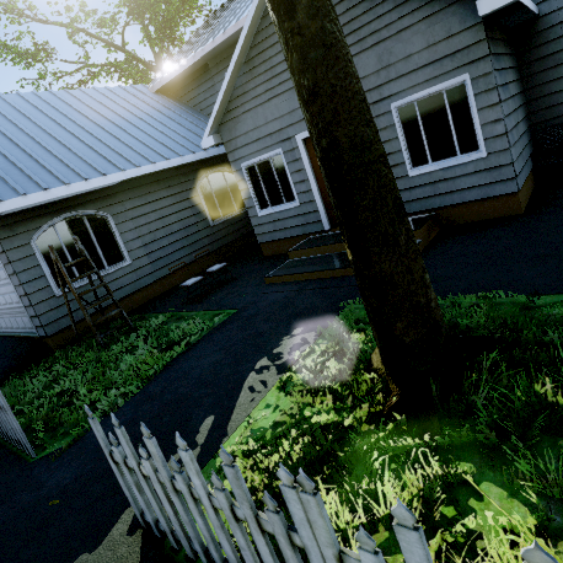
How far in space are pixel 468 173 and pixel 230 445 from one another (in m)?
6.10

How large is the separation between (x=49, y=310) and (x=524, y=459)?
883cm

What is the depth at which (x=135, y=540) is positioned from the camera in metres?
3.12

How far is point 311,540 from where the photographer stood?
1.78 meters

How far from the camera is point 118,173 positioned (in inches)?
369

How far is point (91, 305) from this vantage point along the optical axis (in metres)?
7.52

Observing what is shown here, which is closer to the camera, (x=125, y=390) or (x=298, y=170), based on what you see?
(x=125, y=390)

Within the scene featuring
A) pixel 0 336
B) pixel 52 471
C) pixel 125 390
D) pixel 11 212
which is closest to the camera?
pixel 52 471

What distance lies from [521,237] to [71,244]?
29.4 ft

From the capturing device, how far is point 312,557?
183cm

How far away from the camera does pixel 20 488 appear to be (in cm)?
431

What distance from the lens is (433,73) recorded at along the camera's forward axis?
665 centimetres

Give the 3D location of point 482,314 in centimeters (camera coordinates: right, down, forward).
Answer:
(210, 33, 424)

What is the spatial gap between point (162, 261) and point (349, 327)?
723 centimetres

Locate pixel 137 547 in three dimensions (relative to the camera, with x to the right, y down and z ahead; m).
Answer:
(-1.10, 2.01, 3.05)

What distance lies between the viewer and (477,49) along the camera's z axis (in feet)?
20.3

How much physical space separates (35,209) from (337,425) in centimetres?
812

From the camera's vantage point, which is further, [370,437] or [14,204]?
[14,204]

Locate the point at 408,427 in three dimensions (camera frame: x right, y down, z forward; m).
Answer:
(0.97, 1.11, 3.14)

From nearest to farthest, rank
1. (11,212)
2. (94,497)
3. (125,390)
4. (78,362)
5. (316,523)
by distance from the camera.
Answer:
(316,523)
(94,497)
(125,390)
(78,362)
(11,212)

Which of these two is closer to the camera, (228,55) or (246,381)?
(246,381)

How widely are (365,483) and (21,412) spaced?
597 centimetres

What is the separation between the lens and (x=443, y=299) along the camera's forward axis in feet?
16.3
